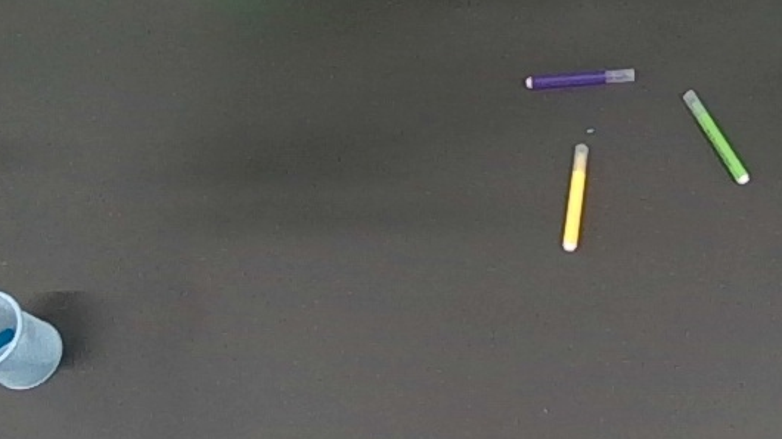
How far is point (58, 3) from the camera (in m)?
1.251
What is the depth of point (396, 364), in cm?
106.7
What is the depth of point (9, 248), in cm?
113.1
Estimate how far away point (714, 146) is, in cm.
113.5
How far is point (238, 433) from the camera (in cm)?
104.4
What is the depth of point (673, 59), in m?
1.185
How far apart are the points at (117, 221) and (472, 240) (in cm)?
42.4
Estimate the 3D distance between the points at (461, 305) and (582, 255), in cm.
15.0
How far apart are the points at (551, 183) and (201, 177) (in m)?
0.419
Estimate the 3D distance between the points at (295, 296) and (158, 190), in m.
0.221
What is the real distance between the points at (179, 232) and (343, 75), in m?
0.274
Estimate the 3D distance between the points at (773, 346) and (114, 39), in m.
0.895
